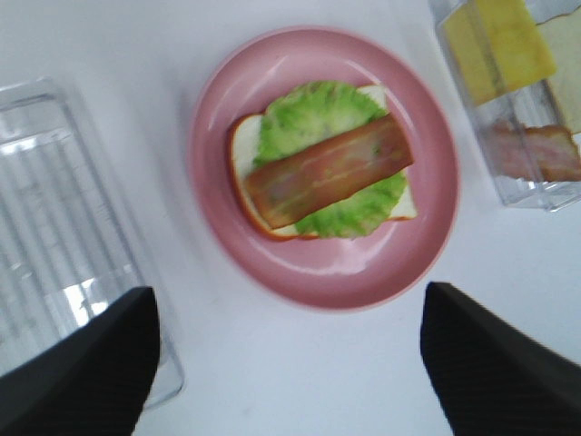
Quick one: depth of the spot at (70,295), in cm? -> Around 28.7 centimetres
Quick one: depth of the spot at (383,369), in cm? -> Around 34.8 centimetres
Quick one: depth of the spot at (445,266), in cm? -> Around 37.3 centimetres
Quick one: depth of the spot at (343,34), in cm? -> Around 32.7 centimetres
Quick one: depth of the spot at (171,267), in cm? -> Around 30.7 centimetres
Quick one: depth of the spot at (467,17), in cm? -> Around 35.5 centimetres
